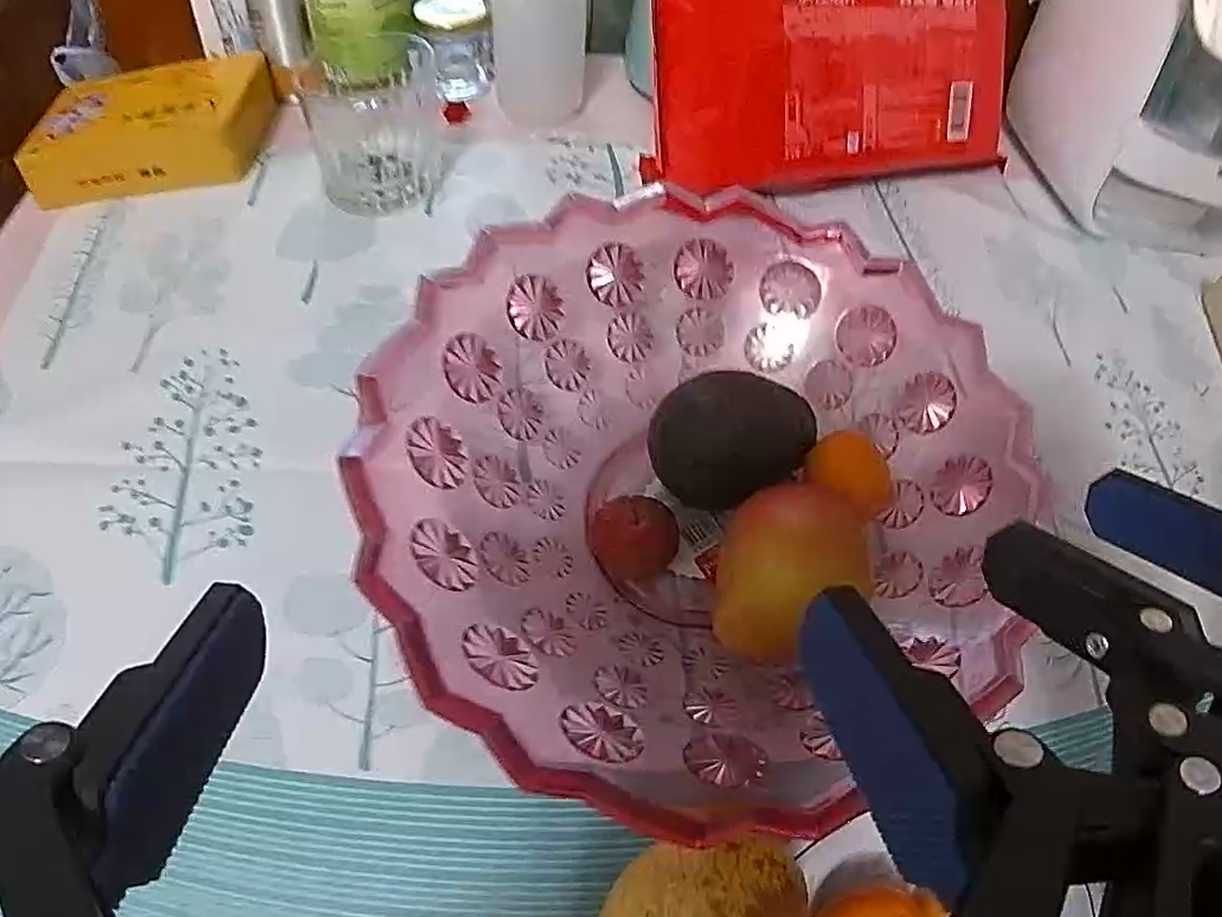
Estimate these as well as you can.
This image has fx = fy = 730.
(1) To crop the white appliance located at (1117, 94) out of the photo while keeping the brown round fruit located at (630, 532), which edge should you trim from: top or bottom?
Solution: top
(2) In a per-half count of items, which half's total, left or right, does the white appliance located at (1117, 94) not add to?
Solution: left
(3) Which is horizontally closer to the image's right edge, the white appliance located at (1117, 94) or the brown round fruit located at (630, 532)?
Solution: the white appliance
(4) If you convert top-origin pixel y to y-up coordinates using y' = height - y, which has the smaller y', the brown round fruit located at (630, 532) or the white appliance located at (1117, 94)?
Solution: the brown round fruit
